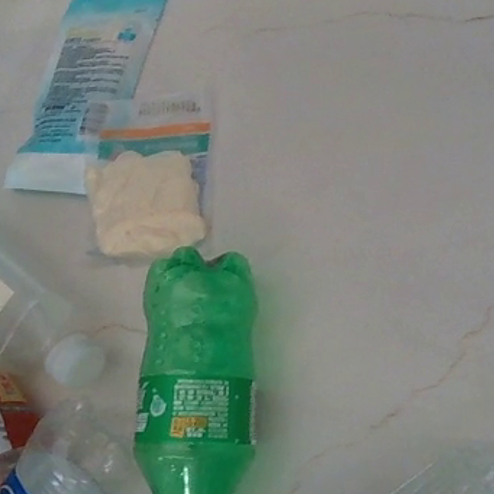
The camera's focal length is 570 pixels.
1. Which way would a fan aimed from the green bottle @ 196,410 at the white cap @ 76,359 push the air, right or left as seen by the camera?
left
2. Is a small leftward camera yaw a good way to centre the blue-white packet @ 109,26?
yes
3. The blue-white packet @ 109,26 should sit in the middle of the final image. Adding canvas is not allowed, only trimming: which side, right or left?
right
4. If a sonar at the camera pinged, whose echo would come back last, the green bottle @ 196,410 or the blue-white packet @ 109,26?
the blue-white packet
